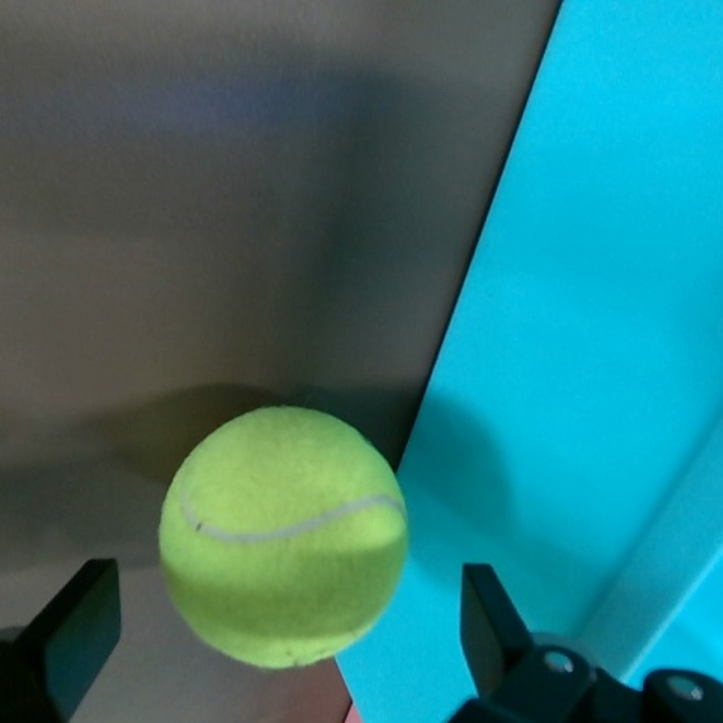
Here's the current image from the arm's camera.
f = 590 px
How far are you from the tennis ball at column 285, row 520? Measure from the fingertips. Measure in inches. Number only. 1.2
